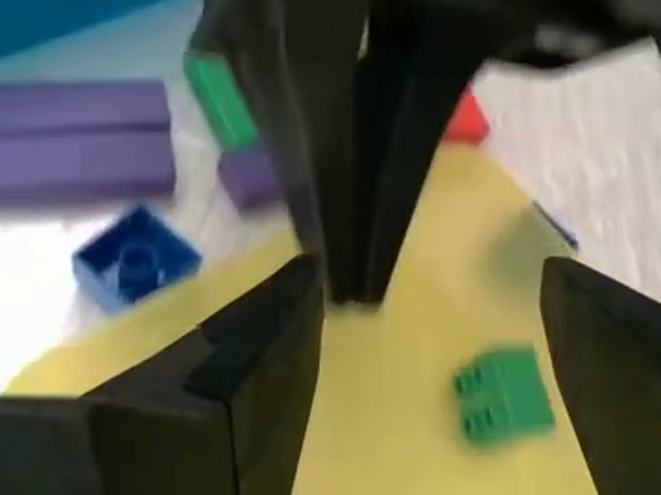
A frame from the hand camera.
**Question:** From the camera's view, to reach the long purple block located at (65, 165), which way must the small green block located at (504, 392) travel horizontally?
**Answer:** left

**Question:** When the long purple block located at (65, 165) is moved to the small green block located at (504, 392), is the motion up or down in the image?
**Answer:** down

**Question:** If the small blue block located at (137, 255) stays put, which way does the small green block located at (504, 392) go to reach it, right or left?
**Answer:** left

